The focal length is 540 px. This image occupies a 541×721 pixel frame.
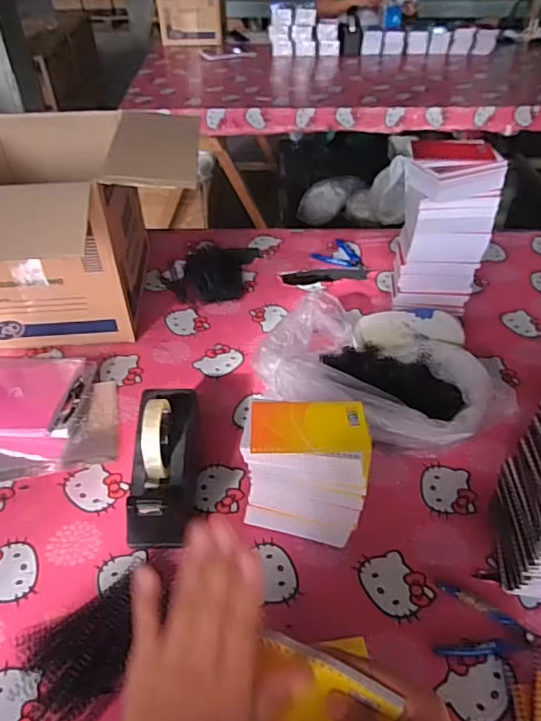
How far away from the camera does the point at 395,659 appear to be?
1.881 ft

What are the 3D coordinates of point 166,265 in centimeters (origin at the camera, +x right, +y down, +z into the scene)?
(-22.8, -20.4, 119.3)

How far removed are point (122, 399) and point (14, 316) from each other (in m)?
0.252

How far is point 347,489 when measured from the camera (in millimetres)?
593

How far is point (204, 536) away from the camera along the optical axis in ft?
1.090

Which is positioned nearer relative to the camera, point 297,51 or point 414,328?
point 414,328

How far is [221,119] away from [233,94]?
0.742 feet

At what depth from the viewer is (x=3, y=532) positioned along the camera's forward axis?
2.289 ft

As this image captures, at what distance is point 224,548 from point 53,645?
37.9 centimetres

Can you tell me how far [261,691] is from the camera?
0.325 m

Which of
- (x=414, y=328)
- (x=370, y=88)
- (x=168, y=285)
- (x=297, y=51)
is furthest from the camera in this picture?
(x=297, y=51)

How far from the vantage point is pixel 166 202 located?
2.368 m

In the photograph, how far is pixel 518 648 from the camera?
58.1cm

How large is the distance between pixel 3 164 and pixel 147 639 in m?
1.026

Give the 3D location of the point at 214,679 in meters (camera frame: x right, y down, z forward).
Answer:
(-0.035, 0.196, 0.319)

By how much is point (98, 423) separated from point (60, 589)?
0.938 ft

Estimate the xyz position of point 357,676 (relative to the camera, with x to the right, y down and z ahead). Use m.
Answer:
(0.057, 0.209, 0.343)

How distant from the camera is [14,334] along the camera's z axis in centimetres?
95.9

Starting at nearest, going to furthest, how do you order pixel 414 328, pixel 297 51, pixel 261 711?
1. pixel 261 711
2. pixel 414 328
3. pixel 297 51

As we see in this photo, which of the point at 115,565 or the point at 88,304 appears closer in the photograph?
the point at 115,565

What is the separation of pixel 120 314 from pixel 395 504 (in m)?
0.559

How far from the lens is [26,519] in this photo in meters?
0.711

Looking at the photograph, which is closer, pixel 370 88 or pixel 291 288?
pixel 291 288
